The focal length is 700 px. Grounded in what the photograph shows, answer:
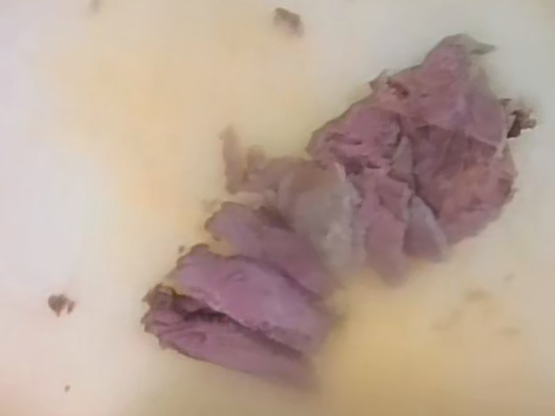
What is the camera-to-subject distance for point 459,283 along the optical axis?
222 millimetres

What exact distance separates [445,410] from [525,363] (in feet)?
0.098

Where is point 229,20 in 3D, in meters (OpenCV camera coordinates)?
(-0.015, -0.059, 0.222)

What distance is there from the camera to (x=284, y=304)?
21.9cm

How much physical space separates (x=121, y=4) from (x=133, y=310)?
0.326 feet

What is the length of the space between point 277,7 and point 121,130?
65 millimetres

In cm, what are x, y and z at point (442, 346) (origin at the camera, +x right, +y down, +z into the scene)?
(5.3, 4.5, 22.4)

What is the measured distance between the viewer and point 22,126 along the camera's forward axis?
239 mm

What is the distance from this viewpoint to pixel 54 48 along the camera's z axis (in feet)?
0.767

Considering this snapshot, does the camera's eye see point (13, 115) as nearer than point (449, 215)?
No

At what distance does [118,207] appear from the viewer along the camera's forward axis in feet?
0.772

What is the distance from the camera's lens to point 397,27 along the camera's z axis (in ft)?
0.706

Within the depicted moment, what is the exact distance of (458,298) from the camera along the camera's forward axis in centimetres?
22.3

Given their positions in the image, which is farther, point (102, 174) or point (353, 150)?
point (102, 174)

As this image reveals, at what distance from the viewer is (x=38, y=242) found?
0.240 metres

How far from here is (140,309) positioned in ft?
0.765

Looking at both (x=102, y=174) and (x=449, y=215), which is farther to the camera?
(x=102, y=174)

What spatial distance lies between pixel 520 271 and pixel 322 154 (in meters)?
0.073

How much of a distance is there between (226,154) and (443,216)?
0.232 feet

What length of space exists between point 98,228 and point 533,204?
0.464 ft

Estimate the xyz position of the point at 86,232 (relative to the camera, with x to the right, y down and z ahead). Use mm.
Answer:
(-64, 8, 238)
